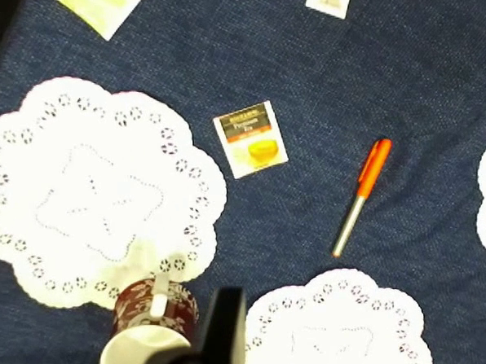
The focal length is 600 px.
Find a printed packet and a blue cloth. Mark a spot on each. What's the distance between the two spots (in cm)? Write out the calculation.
Printed packet: at (251, 140), depth ≈ 58.7 cm
Blue cloth: at (239, 37), depth ≈ 54.6 cm
Difference across the image ≈ 8.7 cm
Depth difference = 58.7 - 54.6 = 4.1 cm
Total distance = √(difference across the image² + depth difference²) = √(8.7² + 4.1²) = 9.6 cm
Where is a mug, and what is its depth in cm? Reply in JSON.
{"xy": [147, 329], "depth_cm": 56.5}
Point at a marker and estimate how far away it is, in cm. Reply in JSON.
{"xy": [360, 199], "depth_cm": 63.0}
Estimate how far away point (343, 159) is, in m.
0.614
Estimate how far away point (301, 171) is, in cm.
61.2
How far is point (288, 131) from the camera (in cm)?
59.0
